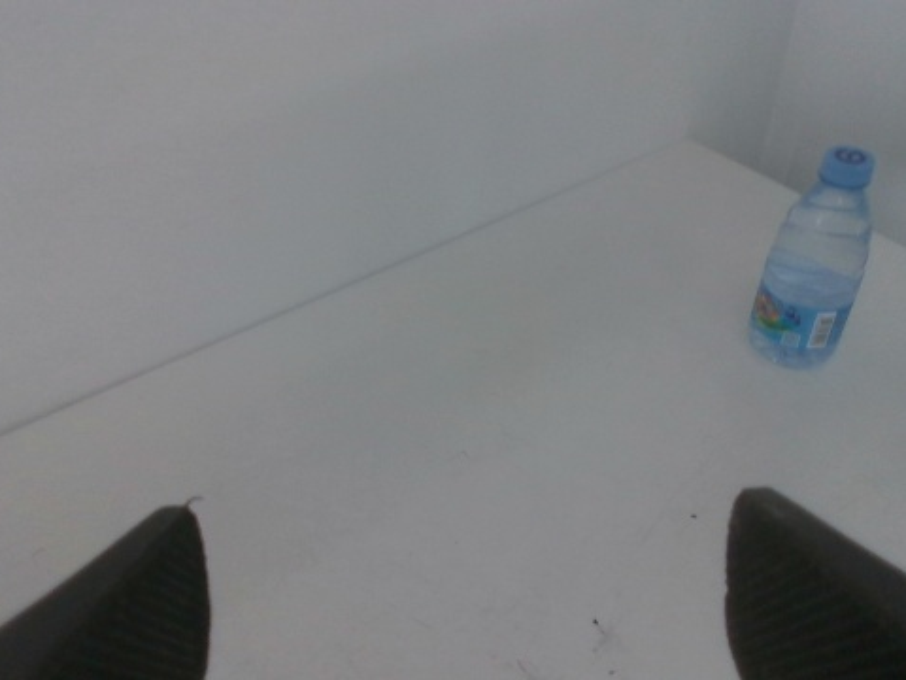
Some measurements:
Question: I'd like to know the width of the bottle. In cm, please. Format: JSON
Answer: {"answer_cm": 6.3}

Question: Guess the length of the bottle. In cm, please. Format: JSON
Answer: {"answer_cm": 15.8}

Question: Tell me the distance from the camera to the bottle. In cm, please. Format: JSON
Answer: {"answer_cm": 57.0}

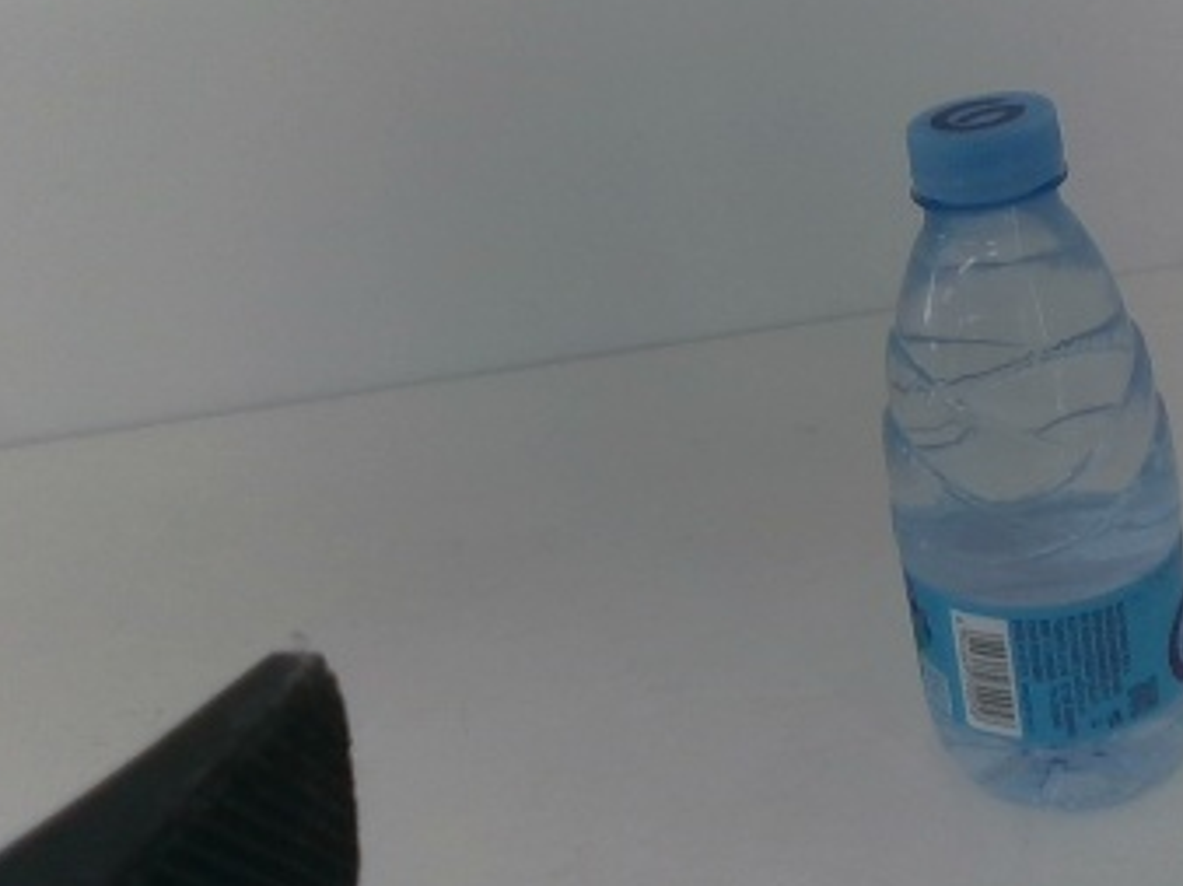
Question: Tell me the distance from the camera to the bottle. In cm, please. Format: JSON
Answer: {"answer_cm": 33.3}

